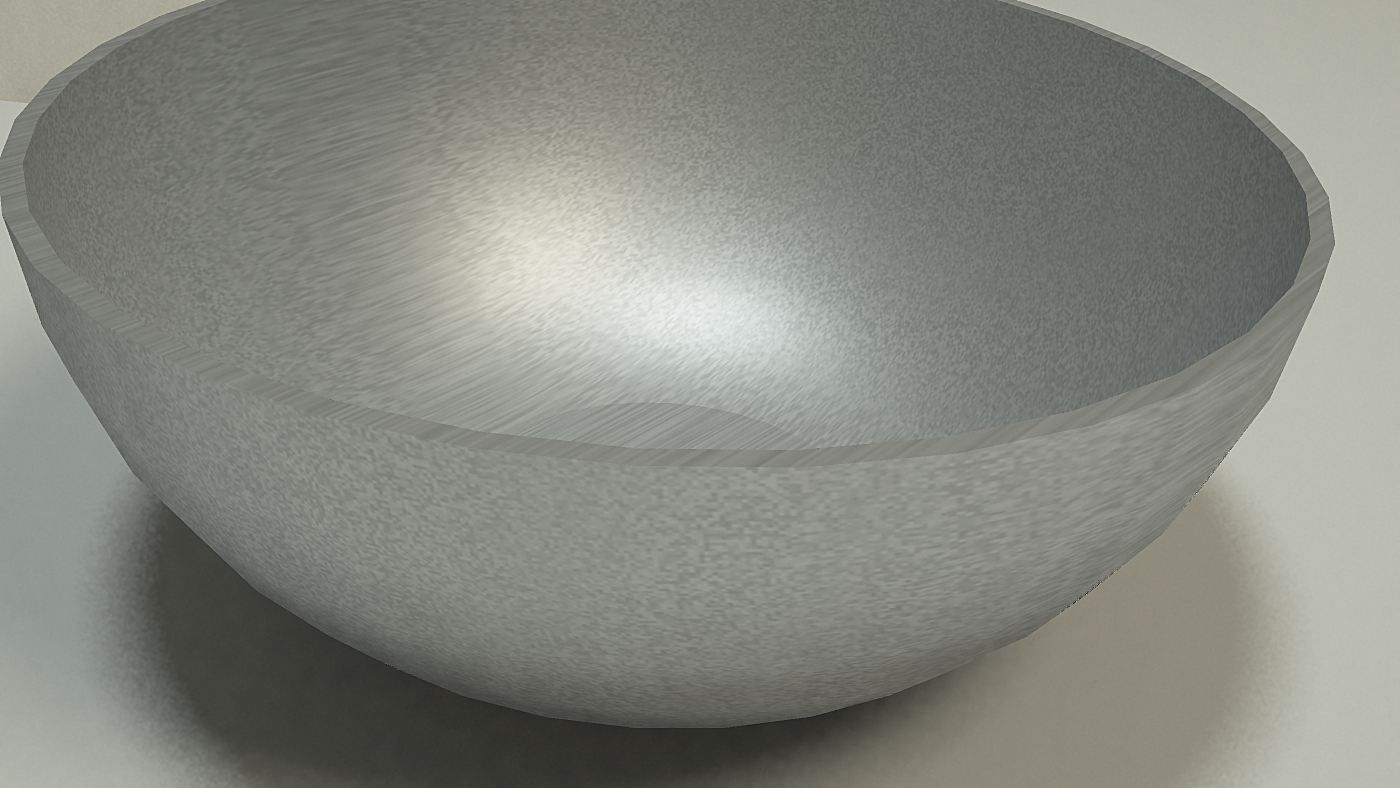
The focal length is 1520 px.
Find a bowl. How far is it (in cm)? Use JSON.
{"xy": [663, 312], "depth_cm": 30.2}
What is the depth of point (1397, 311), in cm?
34.7
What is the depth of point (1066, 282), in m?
0.269
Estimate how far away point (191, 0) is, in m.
0.391
